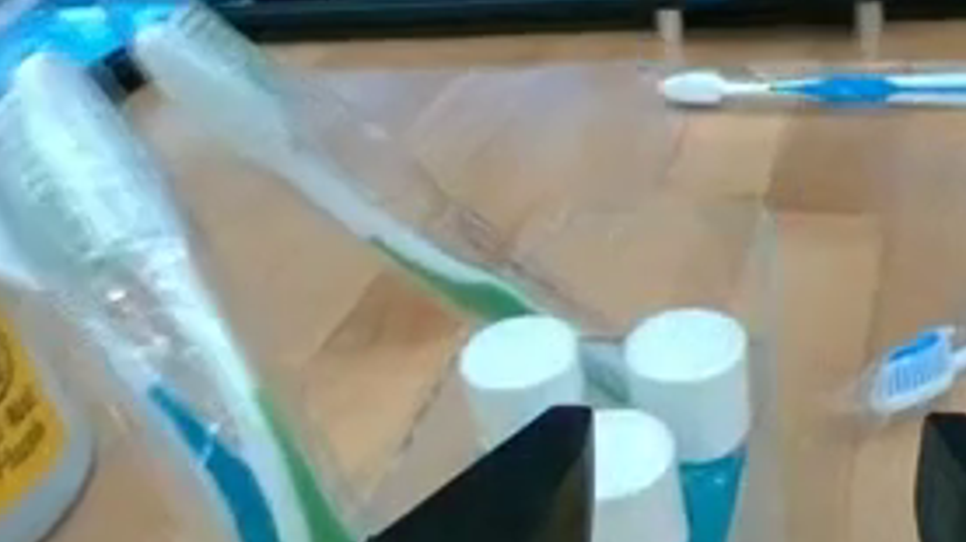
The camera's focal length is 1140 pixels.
Does the white cap at x=680, y=351 have a width larger than 5 cm?
No.

What's the distance from my viewpoint to the white cap at x=680, y=351?
I'd say 20.7 cm.

